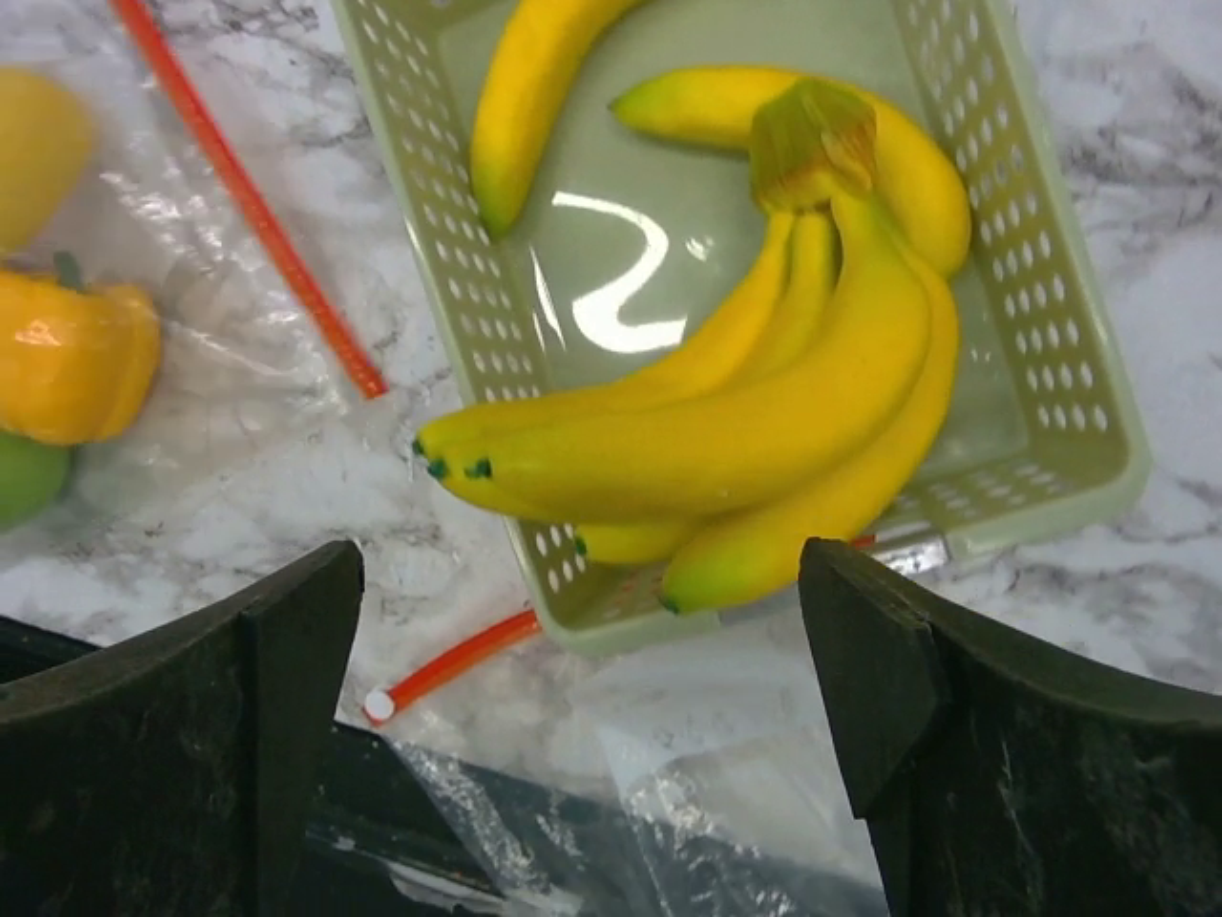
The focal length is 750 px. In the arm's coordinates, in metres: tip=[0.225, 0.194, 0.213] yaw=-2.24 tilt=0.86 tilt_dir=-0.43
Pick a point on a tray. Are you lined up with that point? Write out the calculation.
Tray: at (638, 230)
Going straight down, the gripper lands at: (650, 513)
Gap right in the image ~ -0.028 m
Gap up in the image ~ 0.112 m
Image right, in the arm's axes = (cos(yaw), sin(yaw)) = (cos(-2.24), sin(-2.24)) = (-0.620, -0.784)
Image up, in the arm's axes = (-sin(yaw), cos(yaw)) = (0.784, -0.620)
Move = gap right * image right + gap up * image up = -0.028 * (-0.620, -0.784) + 0.112 * (0.784, -0.620) = (0.105, -0.047) m
Goal = tip + move = (0.225, 0.194) + (0.105, -0.047) = (0.330, 0.147) m
Distance to move = sqrt(0.105**2 + (-0.047)**2) = 0.115 m
Lined up (within 0.02 m)? 0.115 >= 0.02, so no
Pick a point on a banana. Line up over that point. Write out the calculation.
Banana: at (707, 106)
Going straight down, the gripper lands at: (650, 513)
Gap right in the image ~ 0.006 m
Gap up in the image ~ 0.150 m
Image right, in the arm's axes = (cos(yaw), sin(yaw)) = (cos(-2.24), sin(-2.24)) = (-0.620, -0.784)
Image up, in the arm's axes = (-sin(yaw), cos(yaw)) = (0.784, -0.620)
Move = gap right * image right + gap up * image up = 0.006 * (-0.620, -0.784) + 0.150 * (0.784, -0.620) = (0.114, -0.098) m
Goal = tip + move = (0.225, 0.194) + (0.114, -0.098) = (0.339, 0.096) m
Distance to move = sqrt(0.114**2 + (-0.098)**2) = 0.150 m
Already lined up (within 0.02 m)? 0.150 >= 0.02, so no
